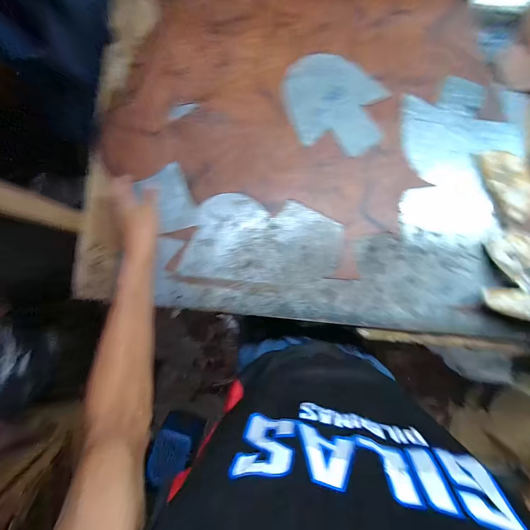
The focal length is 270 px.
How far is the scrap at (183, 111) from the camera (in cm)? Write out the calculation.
Opposite edges: (167, 118), (199, 104)
Actual size: about 6.8 cm
Apparent size = sqrt((199 - 167)^2 + (118 - 104)^2) = 35 px
Depth = focal length * actual size / apparent size = 270 * 6.8 / 35 = 52.5 cm
